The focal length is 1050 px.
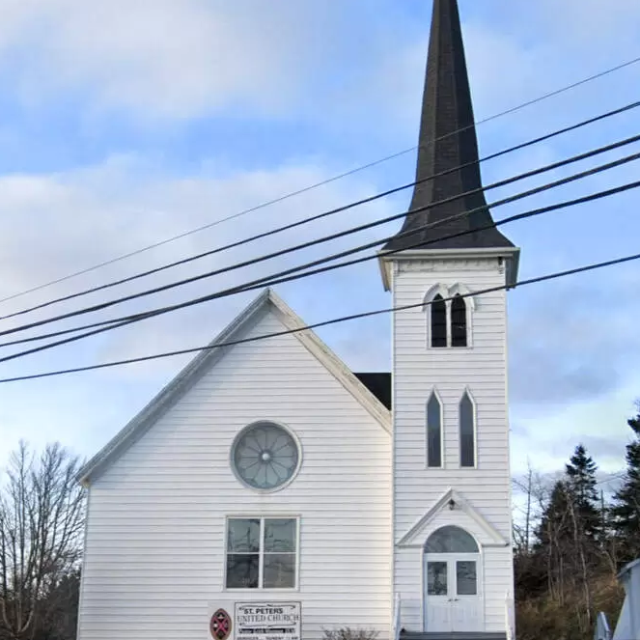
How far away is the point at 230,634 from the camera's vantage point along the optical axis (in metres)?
23.7

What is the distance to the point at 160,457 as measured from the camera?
1008 inches

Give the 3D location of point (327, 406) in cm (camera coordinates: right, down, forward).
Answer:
(19, 213, 2563)

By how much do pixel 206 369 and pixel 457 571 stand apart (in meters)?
7.80

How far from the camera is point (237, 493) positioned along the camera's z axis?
2526cm

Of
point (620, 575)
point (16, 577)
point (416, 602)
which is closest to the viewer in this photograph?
point (416, 602)

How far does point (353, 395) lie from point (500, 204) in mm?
15204

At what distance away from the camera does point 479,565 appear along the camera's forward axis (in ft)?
77.9

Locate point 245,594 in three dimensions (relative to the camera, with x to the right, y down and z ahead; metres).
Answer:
(-1.74, 6.41, 24.60)

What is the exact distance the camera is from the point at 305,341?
26.0m

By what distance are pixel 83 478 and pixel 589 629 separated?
24885 mm

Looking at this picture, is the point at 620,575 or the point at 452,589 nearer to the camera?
the point at 452,589

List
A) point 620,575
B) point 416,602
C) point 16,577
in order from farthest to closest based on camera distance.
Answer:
point 16,577 > point 620,575 > point 416,602

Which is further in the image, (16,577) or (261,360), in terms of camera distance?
(16,577)

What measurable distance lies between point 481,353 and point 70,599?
23.7 metres

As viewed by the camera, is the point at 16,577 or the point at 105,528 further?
the point at 16,577

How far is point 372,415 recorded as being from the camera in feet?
83.5

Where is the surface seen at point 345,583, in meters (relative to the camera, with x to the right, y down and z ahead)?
(0.59, 6.13, 24.45)

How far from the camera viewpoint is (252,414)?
25.7m

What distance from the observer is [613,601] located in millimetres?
45762

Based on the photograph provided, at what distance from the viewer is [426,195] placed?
2666 cm

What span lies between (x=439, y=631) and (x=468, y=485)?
3329mm

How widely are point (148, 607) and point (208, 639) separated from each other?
1.63m
